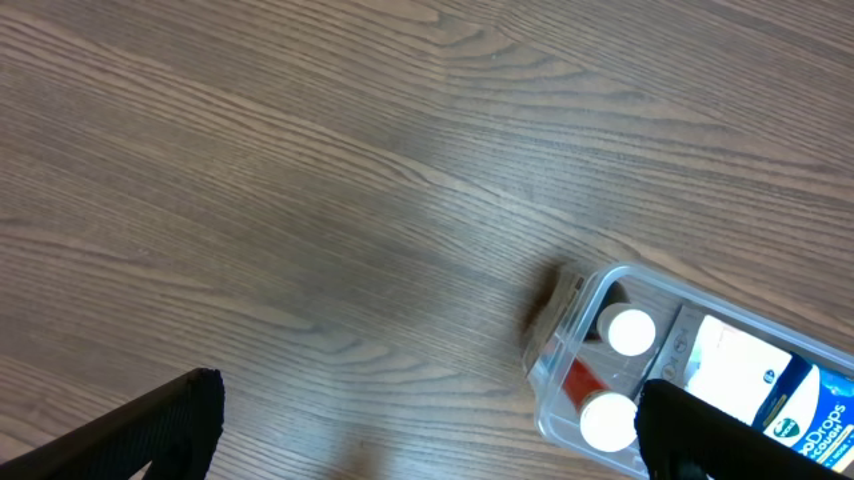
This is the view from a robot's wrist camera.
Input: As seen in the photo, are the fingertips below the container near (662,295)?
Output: yes
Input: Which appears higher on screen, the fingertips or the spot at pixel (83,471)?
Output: the fingertips
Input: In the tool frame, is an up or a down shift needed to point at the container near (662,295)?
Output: down
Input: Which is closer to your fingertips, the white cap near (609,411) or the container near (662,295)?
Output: white cap
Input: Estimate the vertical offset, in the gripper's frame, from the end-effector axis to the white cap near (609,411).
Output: 12.1 cm down
